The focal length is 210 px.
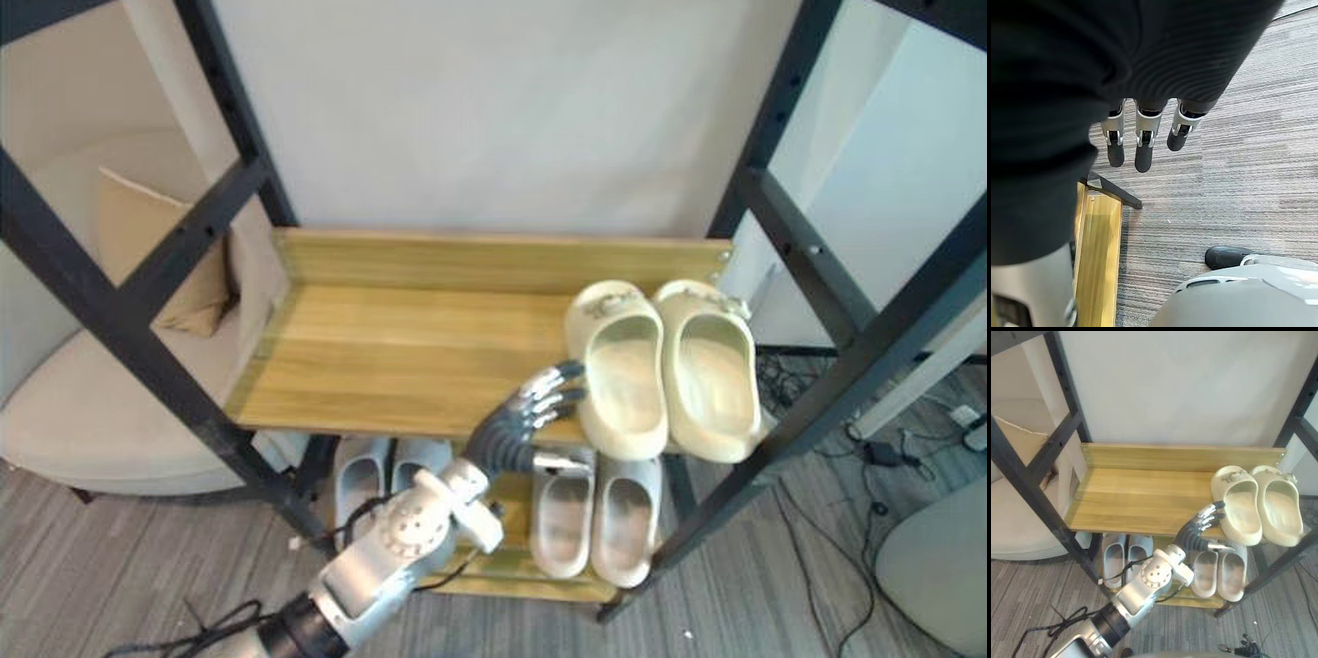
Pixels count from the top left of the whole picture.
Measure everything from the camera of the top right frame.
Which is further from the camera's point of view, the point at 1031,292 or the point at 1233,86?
the point at 1233,86

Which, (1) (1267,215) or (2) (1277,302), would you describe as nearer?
(2) (1277,302)

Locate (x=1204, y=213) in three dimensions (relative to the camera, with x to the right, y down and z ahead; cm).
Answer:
(12.8, 13.1, 54.7)

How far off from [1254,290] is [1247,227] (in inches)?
16.33

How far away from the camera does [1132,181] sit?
633 mm

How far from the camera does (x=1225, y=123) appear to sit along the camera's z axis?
2.008 feet

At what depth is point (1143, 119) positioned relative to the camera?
128mm

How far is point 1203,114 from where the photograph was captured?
0.122 m

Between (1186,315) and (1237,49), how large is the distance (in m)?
0.101

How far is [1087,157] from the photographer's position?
0.185 ft

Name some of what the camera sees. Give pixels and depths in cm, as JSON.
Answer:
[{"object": "floor", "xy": [1244, 137], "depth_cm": 58.5}]

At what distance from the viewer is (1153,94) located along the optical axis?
0.073m

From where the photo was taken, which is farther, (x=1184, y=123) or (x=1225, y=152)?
(x=1225, y=152)

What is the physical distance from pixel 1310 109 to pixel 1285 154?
0.131 m

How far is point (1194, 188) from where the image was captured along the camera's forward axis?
575mm

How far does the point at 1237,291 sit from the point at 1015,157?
14.9 centimetres

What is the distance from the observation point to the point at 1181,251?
53.1cm

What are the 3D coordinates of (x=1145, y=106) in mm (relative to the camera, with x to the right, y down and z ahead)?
(-5, -29, 107)
